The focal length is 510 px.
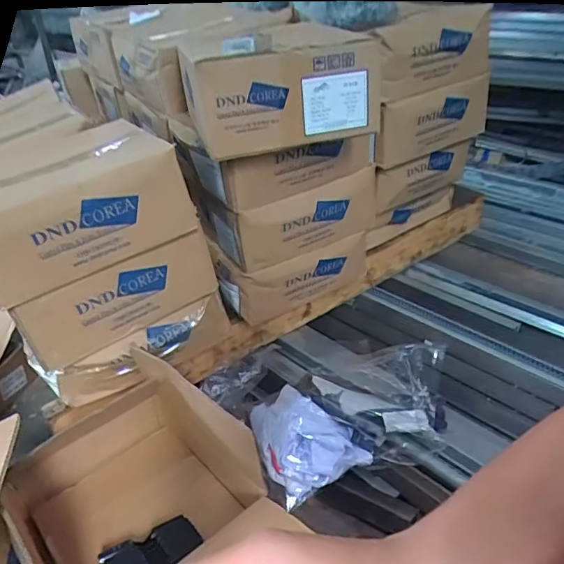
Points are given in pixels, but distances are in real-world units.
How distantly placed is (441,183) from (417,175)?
11.8 cm

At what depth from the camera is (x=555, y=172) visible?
1.891m

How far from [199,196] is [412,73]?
0.464 metres

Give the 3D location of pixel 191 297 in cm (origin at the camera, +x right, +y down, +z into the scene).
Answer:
(-15.4, 2.7, 86.3)

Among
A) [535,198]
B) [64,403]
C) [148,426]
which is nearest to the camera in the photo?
[64,403]

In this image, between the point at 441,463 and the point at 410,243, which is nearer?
the point at 441,463

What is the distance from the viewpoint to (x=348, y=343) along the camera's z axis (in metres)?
1.097

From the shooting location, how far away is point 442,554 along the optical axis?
27.3 cm

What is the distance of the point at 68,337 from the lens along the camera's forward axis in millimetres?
765

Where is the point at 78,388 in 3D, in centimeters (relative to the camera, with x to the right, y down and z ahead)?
(-33.8, 17.7, 84.0)

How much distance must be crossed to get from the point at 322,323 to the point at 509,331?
0.405 metres

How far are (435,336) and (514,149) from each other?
129.2cm

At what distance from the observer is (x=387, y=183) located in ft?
3.479

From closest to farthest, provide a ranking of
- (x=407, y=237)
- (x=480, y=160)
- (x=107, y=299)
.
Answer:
(x=107, y=299) < (x=407, y=237) < (x=480, y=160)

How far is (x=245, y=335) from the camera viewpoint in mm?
1035

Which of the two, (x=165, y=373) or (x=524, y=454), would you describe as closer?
(x=524, y=454)

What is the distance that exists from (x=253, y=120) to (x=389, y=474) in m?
0.609

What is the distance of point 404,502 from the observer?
82.4cm

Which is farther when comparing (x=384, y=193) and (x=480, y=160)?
(x=480, y=160)

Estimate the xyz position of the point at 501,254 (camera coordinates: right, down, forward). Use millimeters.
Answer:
(654, -82, 1508)

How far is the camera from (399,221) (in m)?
1.204

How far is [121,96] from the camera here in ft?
3.820

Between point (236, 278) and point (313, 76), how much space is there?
0.394 m
